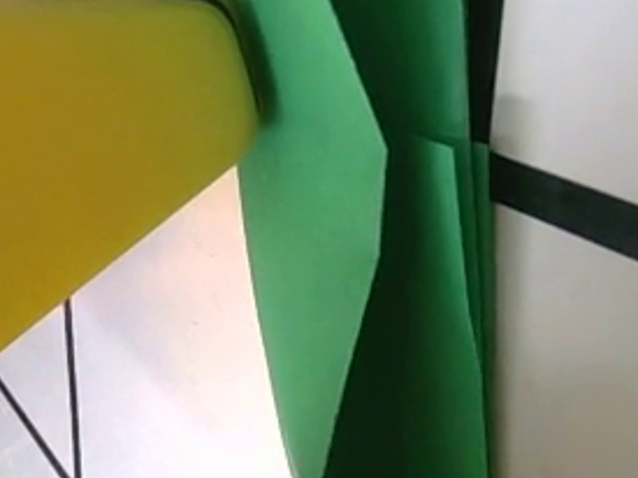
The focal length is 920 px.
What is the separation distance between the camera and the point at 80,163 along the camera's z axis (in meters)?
0.080

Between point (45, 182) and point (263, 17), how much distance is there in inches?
1.01

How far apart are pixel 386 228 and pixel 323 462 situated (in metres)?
0.027

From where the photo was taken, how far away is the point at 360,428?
92 mm

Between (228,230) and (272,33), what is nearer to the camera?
(272,33)

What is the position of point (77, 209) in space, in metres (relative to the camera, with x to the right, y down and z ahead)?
(-0.021, -0.003, 0.081)

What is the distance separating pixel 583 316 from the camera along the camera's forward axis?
71 mm

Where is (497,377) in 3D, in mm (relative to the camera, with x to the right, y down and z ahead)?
(15, 12, 80)

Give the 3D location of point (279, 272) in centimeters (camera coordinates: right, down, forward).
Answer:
(-0.4, 0.4, 9.6)

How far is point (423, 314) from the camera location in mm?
81

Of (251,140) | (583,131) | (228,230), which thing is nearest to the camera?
(583,131)

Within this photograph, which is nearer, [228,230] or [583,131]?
[583,131]

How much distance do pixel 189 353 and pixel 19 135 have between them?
6.1 centimetres

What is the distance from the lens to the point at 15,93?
0.249 ft

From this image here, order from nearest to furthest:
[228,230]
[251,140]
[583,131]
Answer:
[583,131] < [251,140] < [228,230]

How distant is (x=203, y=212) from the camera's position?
0.120 metres

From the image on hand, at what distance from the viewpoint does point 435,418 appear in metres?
0.084

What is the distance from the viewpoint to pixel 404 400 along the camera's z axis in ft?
0.283

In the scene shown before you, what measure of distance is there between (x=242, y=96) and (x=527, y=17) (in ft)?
0.099

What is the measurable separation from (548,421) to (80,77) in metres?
0.049

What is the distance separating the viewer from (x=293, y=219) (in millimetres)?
90
